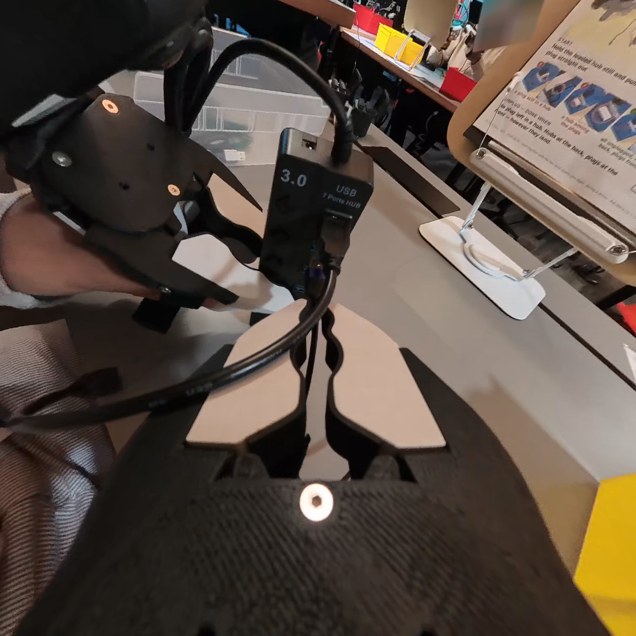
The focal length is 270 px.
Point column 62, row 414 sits 8.5 cm from the camera.
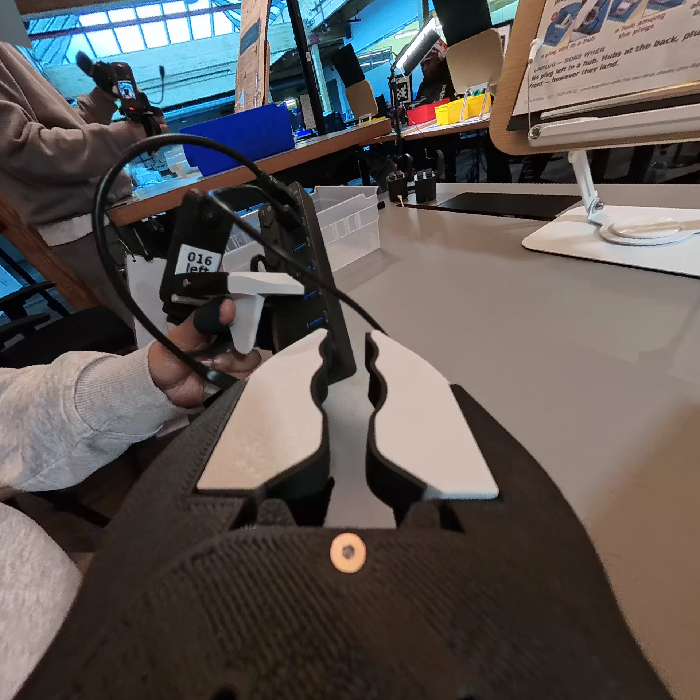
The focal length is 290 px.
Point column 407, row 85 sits 261.2 cm from the camera.
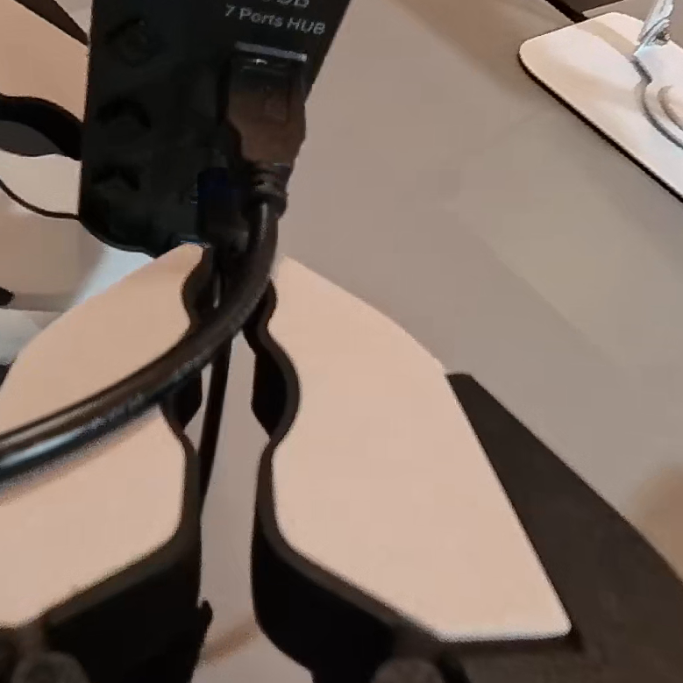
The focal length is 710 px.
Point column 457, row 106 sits 42.6 cm from the camera.
